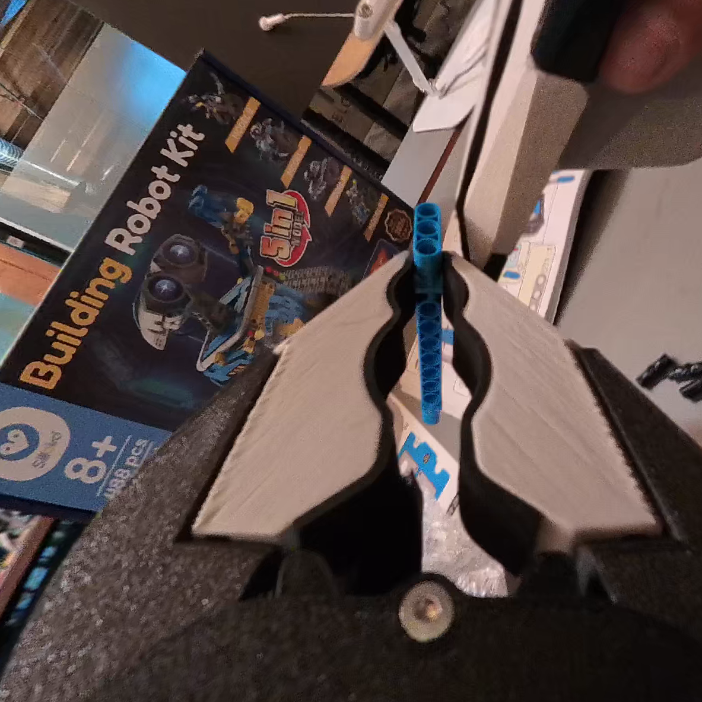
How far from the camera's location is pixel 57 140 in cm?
381.9

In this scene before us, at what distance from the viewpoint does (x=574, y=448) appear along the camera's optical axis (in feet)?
0.234

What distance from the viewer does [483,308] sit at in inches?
4.06

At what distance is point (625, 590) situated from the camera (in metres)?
0.055

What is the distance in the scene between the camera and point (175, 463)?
0.264 ft

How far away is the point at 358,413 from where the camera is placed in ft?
0.273

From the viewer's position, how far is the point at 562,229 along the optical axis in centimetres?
23.6

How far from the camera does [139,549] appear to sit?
0.229 ft

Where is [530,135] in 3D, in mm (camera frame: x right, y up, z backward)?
(42, 50, -99)

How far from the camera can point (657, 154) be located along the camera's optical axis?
0.106 metres
